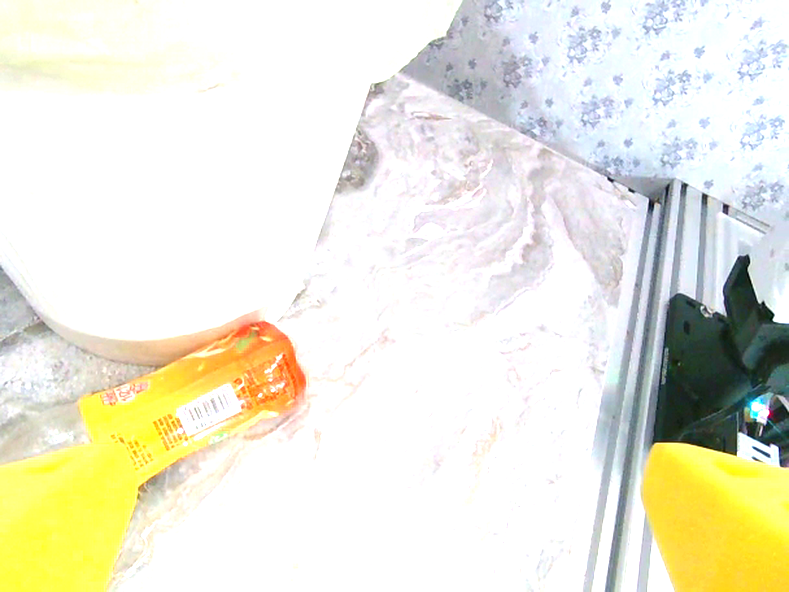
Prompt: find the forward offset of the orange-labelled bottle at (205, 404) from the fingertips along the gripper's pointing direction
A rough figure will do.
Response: I'd say 7 inches.

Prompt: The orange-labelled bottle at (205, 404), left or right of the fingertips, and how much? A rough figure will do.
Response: Just about 4 inches to the left.

